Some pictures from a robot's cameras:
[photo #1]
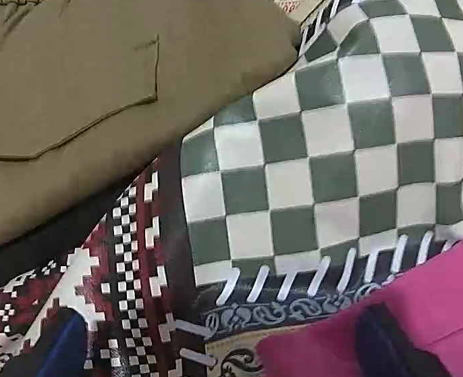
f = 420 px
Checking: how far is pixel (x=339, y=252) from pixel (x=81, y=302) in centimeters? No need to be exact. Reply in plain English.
Pixel (x=339, y=252) and pixel (x=81, y=302) are 9 cm apart.
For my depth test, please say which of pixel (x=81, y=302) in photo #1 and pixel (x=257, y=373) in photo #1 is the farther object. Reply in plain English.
From the camera's viewpoint, the farther of pixel (x=81, y=302) in photo #1 and pixel (x=257, y=373) in photo #1 is pixel (x=81, y=302) in photo #1.
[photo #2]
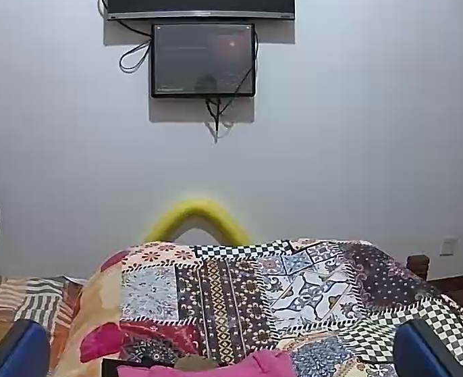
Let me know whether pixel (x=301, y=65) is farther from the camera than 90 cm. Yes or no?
Yes.
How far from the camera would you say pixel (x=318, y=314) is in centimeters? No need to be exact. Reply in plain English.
Pixel (x=318, y=314) lies at roughly 78 cm from the camera.
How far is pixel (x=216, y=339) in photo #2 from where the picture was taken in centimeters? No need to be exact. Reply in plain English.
The distance from the camera to pixel (x=216, y=339) in photo #2 comes out to 77 cm.
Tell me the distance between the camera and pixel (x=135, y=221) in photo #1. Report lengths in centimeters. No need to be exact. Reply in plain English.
Along the camera's viewing axis, pixel (x=135, y=221) in photo #1 is 14 cm out.
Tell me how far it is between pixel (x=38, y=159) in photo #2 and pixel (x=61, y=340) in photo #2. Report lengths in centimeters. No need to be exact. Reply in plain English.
The direct distance between pixel (x=38, y=159) in photo #2 and pixel (x=61, y=340) in photo #2 works out to 96 cm.
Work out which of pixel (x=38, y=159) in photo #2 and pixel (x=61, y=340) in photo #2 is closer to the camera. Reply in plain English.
Between pixel (x=38, y=159) in photo #2 and pixel (x=61, y=340) in photo #2, the one that comes first in depth is pixel (x=61, y=340) in photo #2.
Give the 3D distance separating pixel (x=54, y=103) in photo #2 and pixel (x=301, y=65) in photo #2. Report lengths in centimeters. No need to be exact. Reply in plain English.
The segment joining pixel (x=54, y=103) in photo #2 and pixel (x=301, y=65) in photo #2 has a length of 101 cm.
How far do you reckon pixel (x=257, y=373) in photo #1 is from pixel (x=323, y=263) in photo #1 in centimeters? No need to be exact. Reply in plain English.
The 3D distance between pixel (x=257, y=373) in photo #1 and pixel (x=323, y=263) in photo #1 comes to 4 cm.
